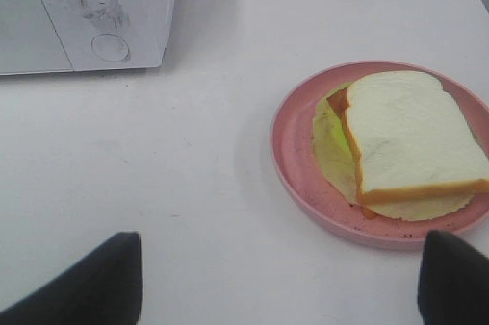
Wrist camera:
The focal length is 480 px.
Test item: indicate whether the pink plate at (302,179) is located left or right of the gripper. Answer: Right.
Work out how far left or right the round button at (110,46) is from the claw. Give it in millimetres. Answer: Left: 167 mm.
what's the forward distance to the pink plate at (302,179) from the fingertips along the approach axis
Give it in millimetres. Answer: 291 mm.
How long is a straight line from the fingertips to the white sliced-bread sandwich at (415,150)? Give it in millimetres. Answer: 300 mm.
